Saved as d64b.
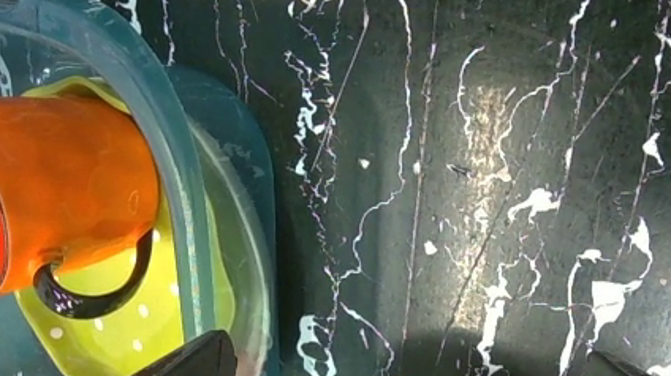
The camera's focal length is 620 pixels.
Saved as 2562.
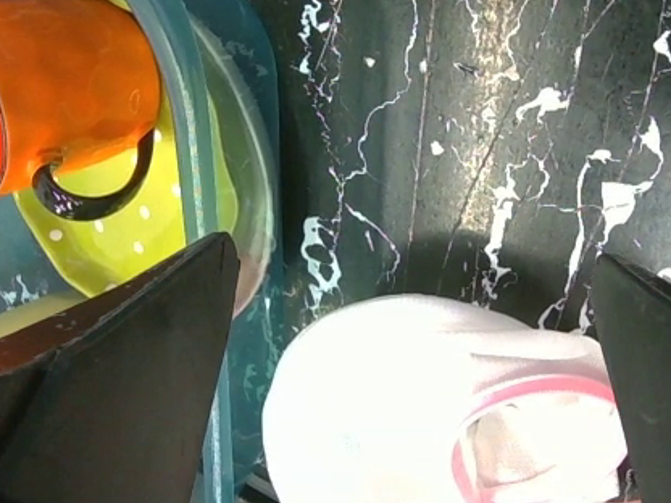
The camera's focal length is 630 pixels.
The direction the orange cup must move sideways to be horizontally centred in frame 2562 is right.
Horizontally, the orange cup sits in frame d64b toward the left.
